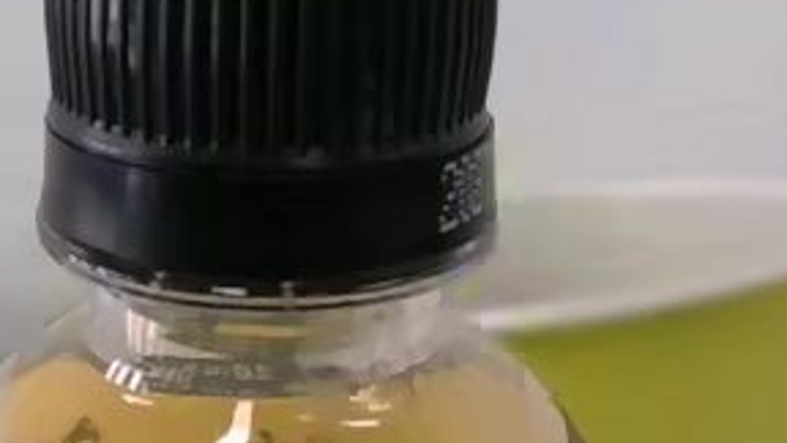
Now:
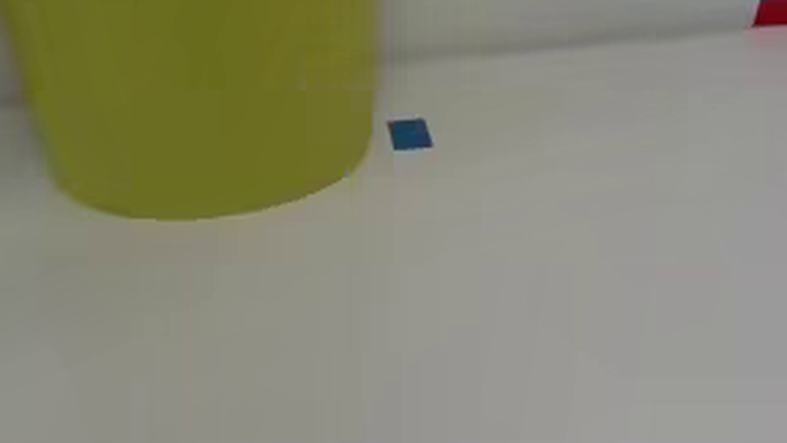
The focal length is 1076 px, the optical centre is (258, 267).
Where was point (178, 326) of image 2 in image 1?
out of view
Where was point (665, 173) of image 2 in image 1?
out of view
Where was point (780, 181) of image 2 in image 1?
out of view
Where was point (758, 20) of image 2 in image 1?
out of view
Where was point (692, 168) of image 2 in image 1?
out of view
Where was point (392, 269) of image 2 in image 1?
out of view
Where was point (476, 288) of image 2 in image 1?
out of view
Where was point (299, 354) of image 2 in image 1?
out of view
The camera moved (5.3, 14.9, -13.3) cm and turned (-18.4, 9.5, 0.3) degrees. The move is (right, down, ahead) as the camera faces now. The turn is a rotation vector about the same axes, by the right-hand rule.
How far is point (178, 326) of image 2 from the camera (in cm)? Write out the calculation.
In image 1: out of view, so can't triangulate
Estimated depth ~ 38.9 cm
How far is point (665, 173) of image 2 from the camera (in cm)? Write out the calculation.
In image 1: out of view, so can't triangulate
Estimated depth ~ 46.2 cm
